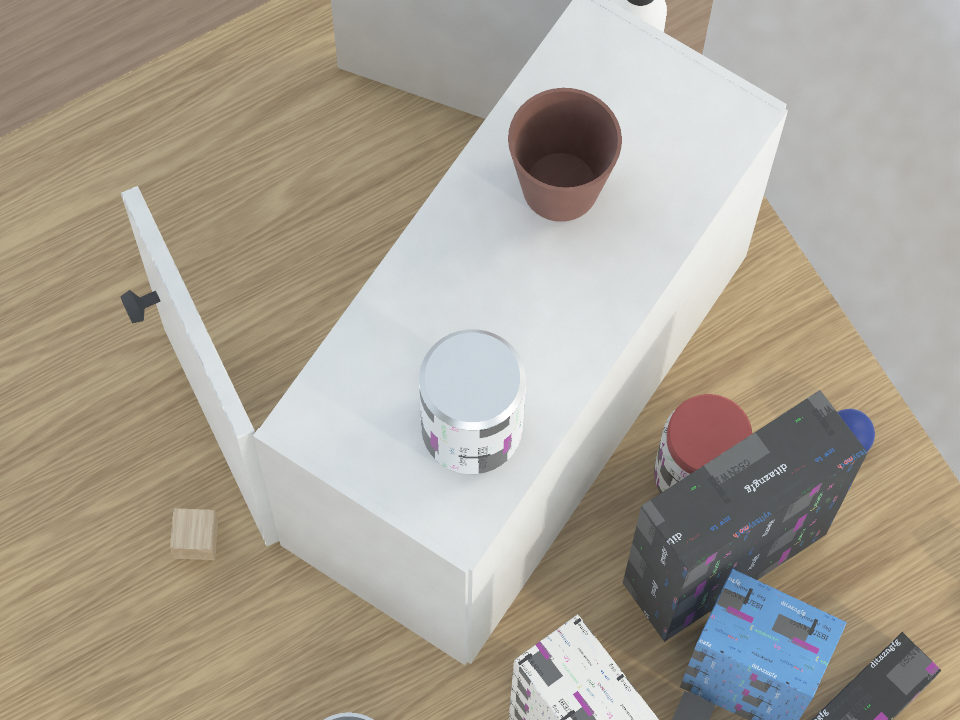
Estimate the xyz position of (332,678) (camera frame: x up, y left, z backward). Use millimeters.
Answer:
(-264, 122, -2016)

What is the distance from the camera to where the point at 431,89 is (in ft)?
7.14

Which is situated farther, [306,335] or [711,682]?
[306,335]

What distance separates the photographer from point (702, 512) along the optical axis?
6.011 feet

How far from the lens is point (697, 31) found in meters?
3.16

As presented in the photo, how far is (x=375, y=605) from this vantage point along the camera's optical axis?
6.665 feet

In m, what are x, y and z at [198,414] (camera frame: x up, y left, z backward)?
(-0.047, 0.242, -2.095)

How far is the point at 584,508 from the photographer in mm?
2069

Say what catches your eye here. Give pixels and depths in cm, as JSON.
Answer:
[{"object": "can", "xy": [472, 401], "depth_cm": 167.4}]

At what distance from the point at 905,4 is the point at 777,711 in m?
0.77

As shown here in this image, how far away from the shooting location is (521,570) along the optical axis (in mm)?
1979

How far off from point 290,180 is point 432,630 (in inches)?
17.51

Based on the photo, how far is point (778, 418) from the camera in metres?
1.86

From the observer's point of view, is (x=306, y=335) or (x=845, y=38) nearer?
(x=306, y=335)

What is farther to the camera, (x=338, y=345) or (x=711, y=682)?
(x=711, y=682)

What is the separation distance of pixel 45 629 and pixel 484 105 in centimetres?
59.6

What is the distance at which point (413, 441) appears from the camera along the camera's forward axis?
178.0 cm

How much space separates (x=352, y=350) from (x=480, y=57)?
387 mm
